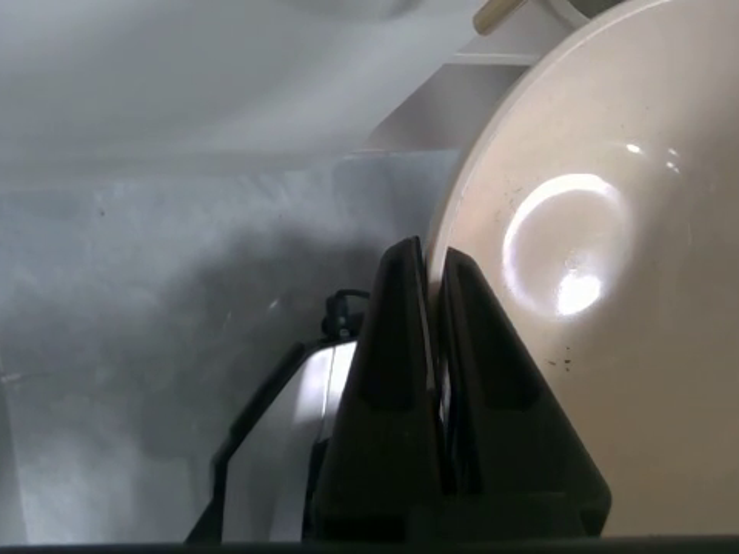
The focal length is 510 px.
Distance of the spot at pixel (356, 99) from the lens? In centimeters, please. 42.2 centimeters
What's the depth to the spot at pixel (103, 302)? In centimeters, please. 67.5 centimeters
depth of the spot at pixel (237, 259)
In centimeters, please. 72.9 centimeters
Is it the case that the spot at pixel (712, 487) lies farther from the camera than the spot at pixel (110, 419)? (yes/no) no
